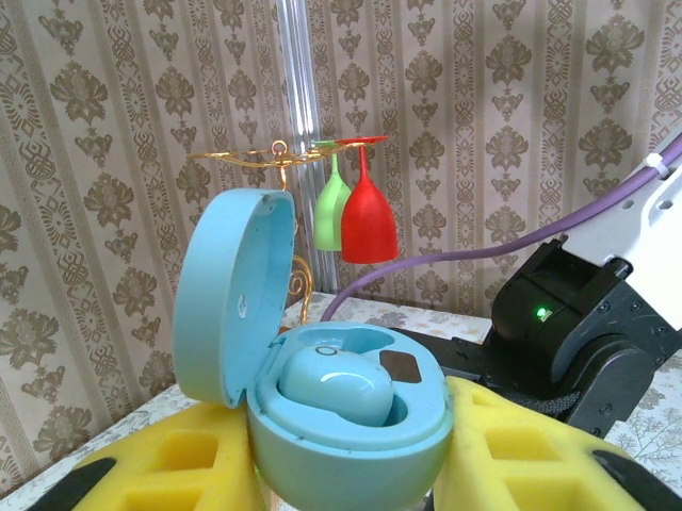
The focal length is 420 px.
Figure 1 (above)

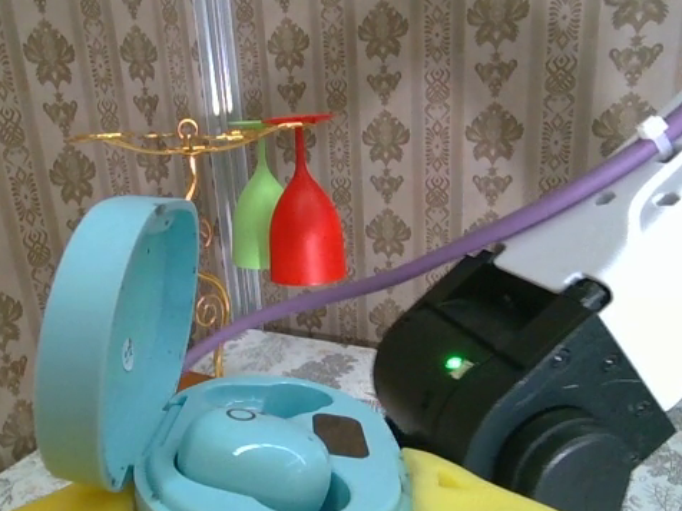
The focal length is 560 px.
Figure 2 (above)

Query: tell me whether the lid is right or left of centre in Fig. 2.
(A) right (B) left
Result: (B)
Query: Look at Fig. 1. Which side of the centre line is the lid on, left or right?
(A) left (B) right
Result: (A)
